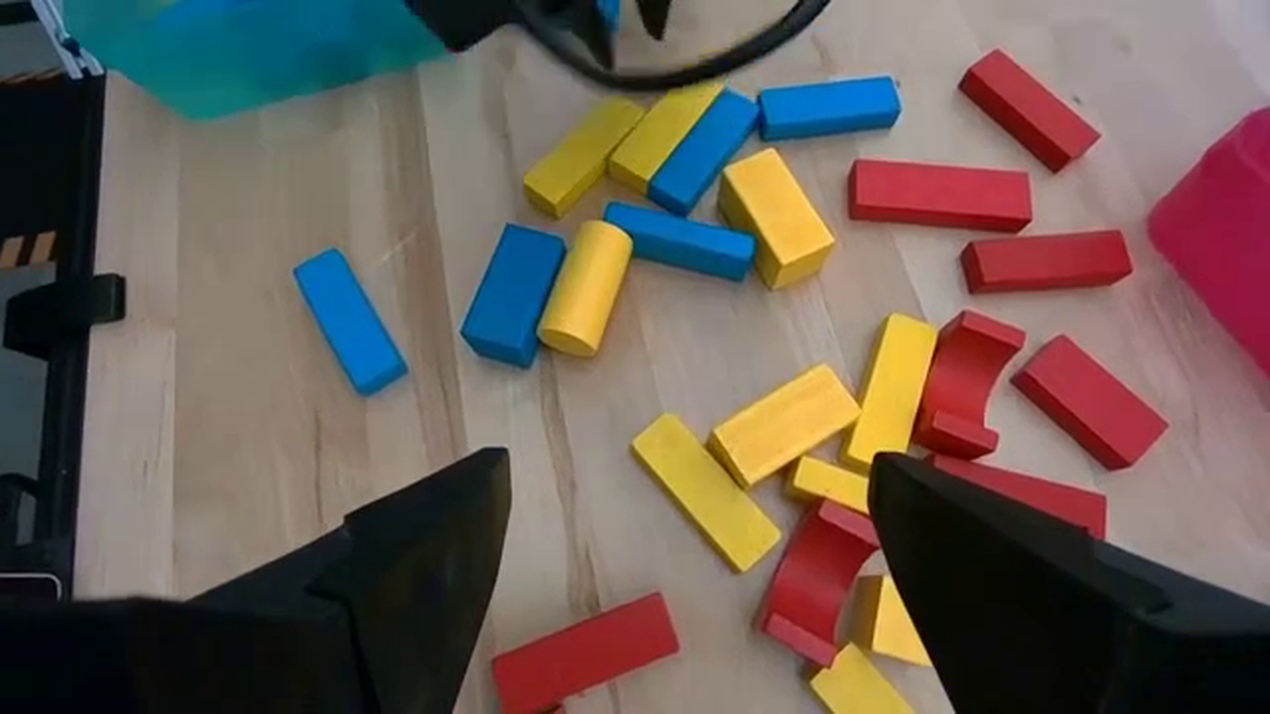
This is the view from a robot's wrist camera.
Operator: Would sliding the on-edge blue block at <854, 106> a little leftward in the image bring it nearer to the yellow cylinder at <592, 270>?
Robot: Yes.
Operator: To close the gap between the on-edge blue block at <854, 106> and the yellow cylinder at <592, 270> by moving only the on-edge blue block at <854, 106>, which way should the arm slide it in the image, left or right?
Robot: Left.
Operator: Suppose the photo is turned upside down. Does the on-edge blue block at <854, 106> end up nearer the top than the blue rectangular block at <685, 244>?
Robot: No.
